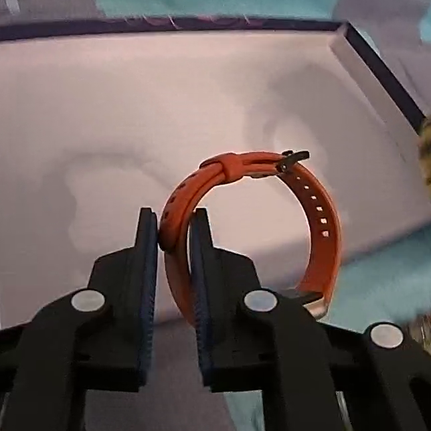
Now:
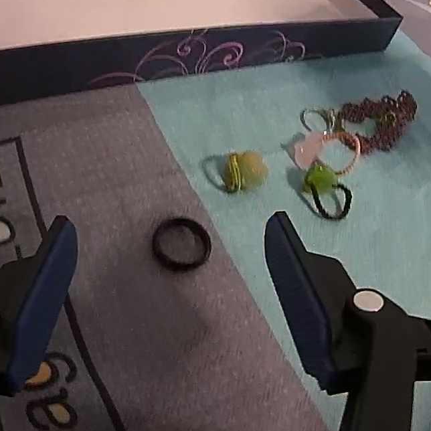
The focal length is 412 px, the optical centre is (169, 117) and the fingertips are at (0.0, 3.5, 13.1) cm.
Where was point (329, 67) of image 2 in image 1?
[391, 269]
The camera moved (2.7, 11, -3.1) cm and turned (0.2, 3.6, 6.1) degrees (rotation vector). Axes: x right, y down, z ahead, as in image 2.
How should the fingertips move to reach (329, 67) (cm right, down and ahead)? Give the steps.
In image 1: (391, 269)
Lens distortion: too large to triangulate
Depth ~ 25.1 cm
Right of the camera ~ 10.4 cm
Down from the camera ~ -3.3 cm
From the fingertips = (right, down, depth) - fingertips = (10.4, -3.3, 25.1) - (0.0, 3.5, 13.1) = (10.4, -6.8, 12.0) cm
Would the fingertips close on that exact spot? no
